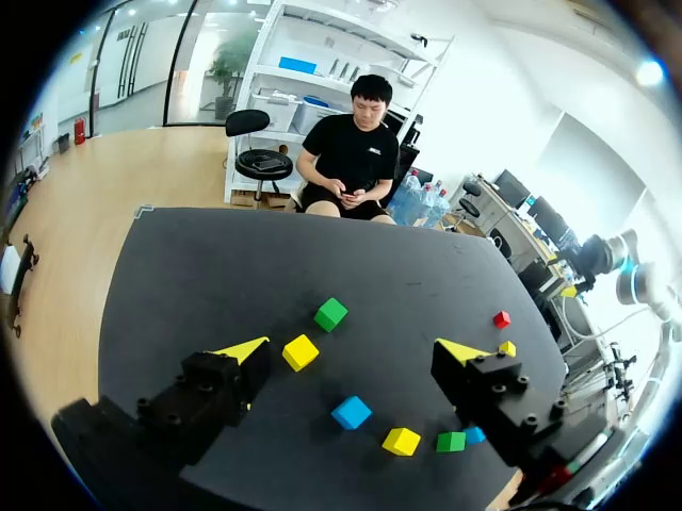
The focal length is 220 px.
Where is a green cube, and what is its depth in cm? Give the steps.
Location: (330, 314)
Endpoints: (320, 325), (340, 304)
Size in the image = sqrt((340 - 320)^2 + (325 - 304)^2) = 29 px
True size ≈ 4.0 cm
Distance from the camera = focal length * true size / size in the image = 220 * 4.0 / 29 = 30.3 cm
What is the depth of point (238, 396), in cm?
6.6
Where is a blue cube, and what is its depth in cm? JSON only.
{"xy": [352, 412], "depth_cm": 20.8}
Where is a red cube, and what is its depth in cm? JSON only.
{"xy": [501, 319], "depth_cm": 45.2}
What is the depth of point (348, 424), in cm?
19.8
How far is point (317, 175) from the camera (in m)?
1.092
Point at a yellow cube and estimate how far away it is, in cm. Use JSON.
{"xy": [299, 351], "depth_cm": 23.6}
